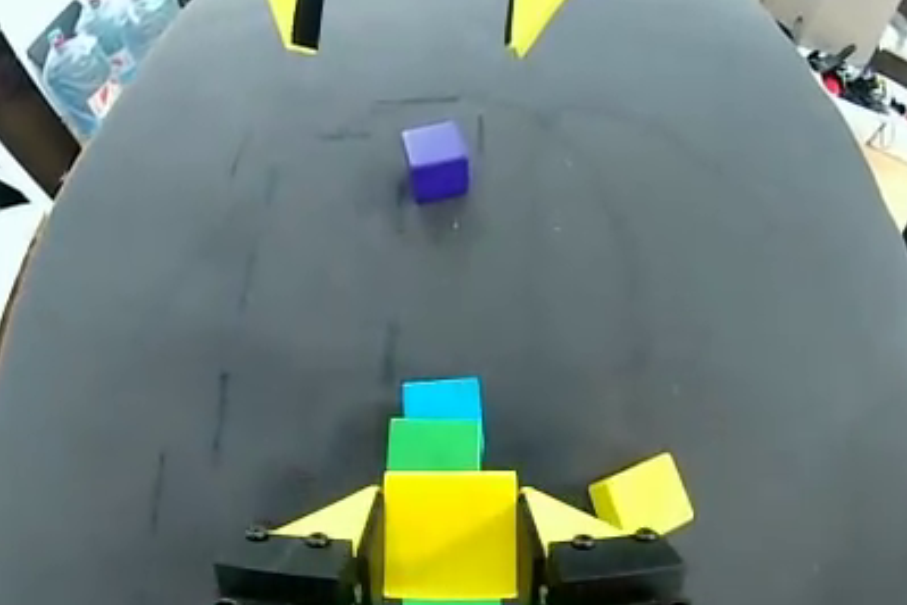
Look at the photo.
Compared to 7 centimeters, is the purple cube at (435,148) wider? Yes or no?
No
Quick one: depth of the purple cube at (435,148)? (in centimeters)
Approx. 24.3 centimeters
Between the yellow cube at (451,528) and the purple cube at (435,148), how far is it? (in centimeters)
Approx. 19.6 centimeters
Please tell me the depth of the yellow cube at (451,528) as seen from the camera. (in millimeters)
Approx. 103 millimeters
